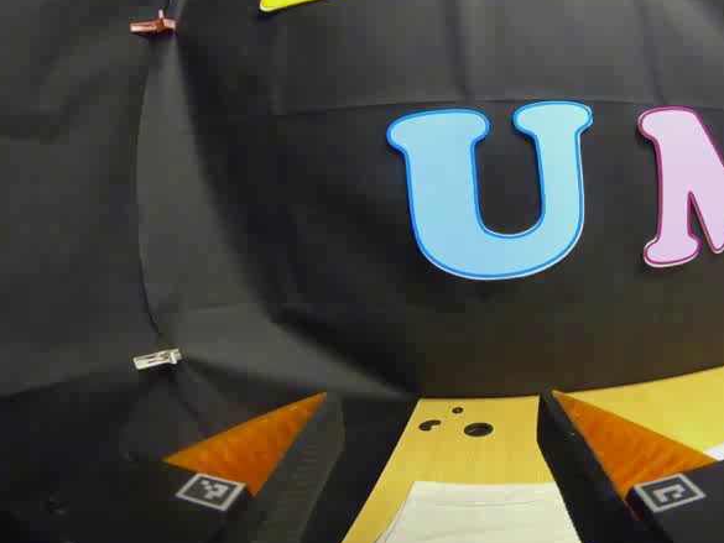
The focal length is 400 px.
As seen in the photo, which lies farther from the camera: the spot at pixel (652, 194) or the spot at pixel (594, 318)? That's the spot at pixel (594, 318).
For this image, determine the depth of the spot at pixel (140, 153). Roughly 73.0 cm.
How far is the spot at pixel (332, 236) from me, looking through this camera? Around 71.3 cm.
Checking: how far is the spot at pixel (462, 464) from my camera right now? The camera is 59.7 cm from the spot at pixel (462, 464).
